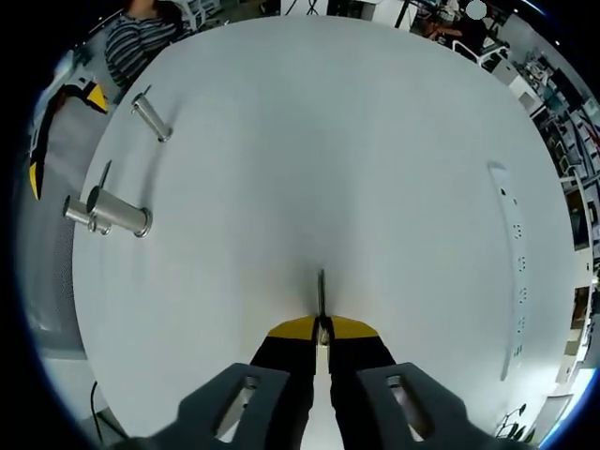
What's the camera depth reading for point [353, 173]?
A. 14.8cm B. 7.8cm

A

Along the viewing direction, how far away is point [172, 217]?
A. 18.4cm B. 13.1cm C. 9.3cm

B

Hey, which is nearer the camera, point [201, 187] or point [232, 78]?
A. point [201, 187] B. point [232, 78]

A

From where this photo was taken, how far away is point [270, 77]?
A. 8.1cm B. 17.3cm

B

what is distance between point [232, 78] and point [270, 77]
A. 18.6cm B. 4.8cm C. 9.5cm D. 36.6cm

B

